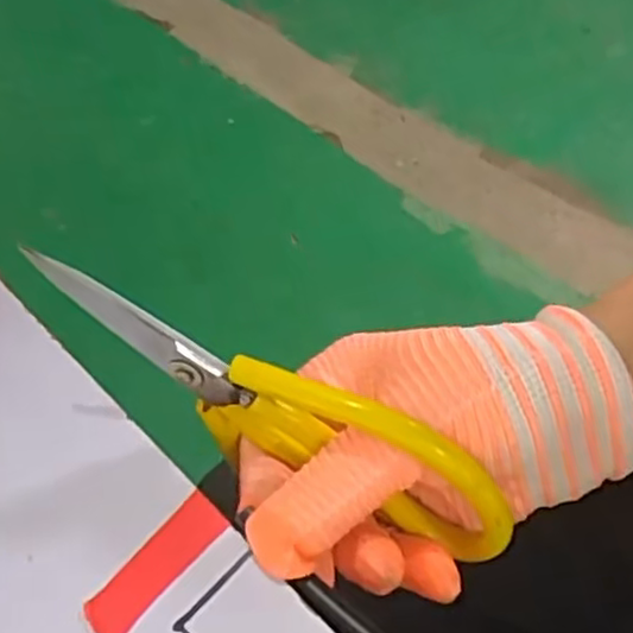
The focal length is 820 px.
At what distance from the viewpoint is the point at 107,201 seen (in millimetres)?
1219

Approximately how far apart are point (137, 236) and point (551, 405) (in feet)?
3.326

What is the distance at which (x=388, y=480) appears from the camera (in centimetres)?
24.4

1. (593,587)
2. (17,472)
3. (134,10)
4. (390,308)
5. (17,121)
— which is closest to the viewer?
(17,472)

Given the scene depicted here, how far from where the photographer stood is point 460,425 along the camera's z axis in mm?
241

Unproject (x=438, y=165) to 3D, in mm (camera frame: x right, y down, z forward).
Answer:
(191, -237, 1273)

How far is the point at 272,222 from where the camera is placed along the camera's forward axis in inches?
47.57

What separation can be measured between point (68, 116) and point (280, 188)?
366mm

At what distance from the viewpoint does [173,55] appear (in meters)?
1.379

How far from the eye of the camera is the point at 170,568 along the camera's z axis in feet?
0.817

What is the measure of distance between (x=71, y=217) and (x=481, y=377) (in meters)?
1.045

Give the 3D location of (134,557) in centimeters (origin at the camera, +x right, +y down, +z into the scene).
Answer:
(-5.5, 7.3, 25.1)

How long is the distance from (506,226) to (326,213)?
26.4 cm

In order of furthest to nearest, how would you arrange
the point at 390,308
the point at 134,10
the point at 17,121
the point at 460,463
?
1. the point at 134,10
2. the point at 17,121
3. the point at 390,308
4. the point at 460,463

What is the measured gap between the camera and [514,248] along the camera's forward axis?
1.160 m

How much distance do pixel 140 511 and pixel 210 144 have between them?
109.2 cm

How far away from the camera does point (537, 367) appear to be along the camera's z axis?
0.814 ft

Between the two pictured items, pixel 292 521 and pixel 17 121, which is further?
pixel 17 121

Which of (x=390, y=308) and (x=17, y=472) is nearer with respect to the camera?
(x=17, y=472)

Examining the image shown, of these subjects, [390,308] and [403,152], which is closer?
[390,308]

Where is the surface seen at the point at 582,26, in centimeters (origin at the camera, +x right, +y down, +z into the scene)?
(49.1, -53.6, 149.0)

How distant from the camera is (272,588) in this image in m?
0.240

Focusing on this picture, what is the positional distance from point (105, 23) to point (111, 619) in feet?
4.494
